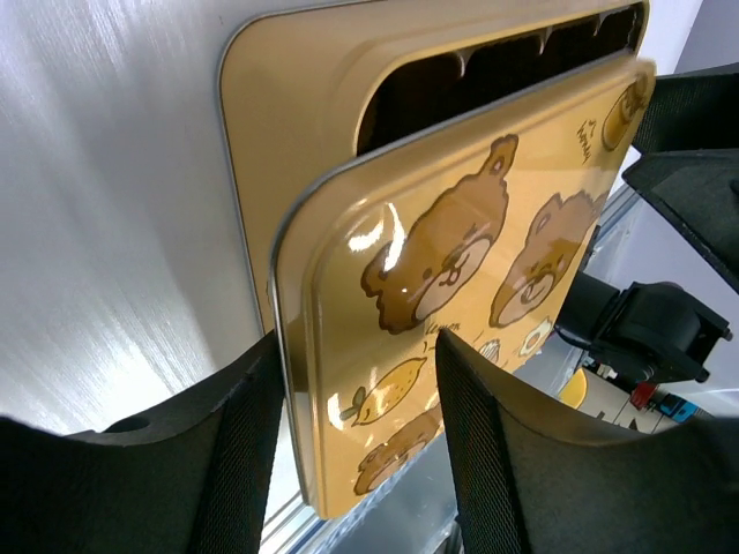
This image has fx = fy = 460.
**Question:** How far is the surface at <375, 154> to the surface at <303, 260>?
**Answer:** It's about 3.1 cm.

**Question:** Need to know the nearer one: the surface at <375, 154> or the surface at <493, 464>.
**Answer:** The surface at <493, 464>.

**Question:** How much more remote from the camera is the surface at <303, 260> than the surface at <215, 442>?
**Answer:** Around 2.5 cm, I think.

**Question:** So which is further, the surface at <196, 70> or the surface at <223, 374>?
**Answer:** The surface at <196, 70> sits farther back.

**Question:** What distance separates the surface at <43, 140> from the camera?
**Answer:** 10.7 cm from the camera.

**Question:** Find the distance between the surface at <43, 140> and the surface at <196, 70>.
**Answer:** It comes to 4.3 cm.

